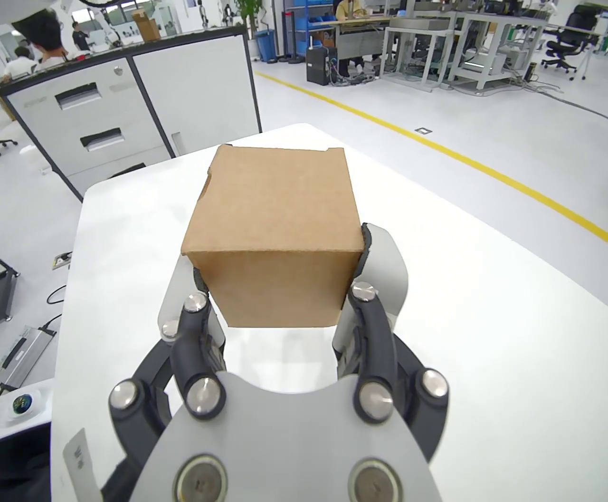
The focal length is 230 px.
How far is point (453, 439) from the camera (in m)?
0.18
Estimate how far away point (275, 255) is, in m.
0.10
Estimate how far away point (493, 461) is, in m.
0.16
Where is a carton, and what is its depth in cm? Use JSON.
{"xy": [273, 237], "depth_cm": 9.8}
